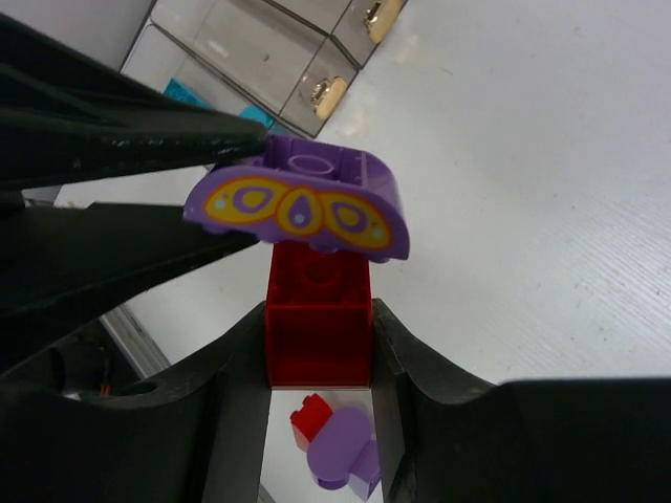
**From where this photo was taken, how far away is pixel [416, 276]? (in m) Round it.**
0.36 m.

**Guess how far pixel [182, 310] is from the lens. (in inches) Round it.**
19 in.

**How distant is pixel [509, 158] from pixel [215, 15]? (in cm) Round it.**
38 cm.

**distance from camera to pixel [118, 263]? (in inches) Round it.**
4 in.

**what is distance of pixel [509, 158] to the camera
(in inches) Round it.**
13 in.

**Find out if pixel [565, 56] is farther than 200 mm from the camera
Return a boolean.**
True

